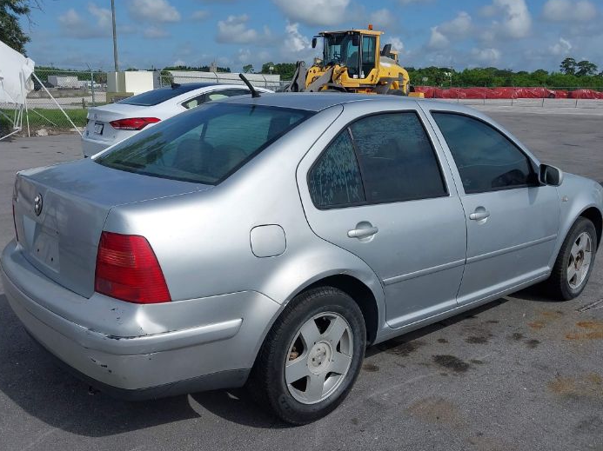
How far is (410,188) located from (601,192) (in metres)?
2.54

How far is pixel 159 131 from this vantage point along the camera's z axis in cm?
402

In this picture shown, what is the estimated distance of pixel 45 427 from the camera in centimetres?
322

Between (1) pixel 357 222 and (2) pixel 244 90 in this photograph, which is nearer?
(1) pixel 357 222

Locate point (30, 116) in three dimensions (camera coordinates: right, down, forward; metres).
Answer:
(-9.46, -3.82, 22.42)

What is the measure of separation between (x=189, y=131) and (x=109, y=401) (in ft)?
5.26

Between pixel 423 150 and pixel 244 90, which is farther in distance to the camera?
pixel 244 90

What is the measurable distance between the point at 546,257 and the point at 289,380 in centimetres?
255

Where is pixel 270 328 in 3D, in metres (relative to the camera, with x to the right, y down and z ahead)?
(-0.15, 0.49, 3.05)

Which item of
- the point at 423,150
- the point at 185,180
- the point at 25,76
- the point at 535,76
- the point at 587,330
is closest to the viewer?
the point at 185,180

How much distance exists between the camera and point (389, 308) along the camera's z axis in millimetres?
3652

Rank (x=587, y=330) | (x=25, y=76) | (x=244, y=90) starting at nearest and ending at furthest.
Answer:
1. (x=587, y=330)
2. (x=244, y=90)
3. (x=25, y=76)

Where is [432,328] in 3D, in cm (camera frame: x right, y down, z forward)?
(95, 75, 469)

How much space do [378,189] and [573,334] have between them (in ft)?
6.83

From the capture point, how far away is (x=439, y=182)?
3.95 m

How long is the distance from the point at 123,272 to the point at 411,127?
2.05 meters

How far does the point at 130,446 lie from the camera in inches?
121

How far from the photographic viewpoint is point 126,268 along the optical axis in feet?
8.88

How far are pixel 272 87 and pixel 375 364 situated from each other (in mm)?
28624

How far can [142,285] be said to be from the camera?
270cm

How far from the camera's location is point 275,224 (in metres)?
3.03

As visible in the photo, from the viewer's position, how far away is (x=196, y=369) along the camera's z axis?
2864 mm

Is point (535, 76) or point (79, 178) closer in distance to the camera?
point (79, 178)
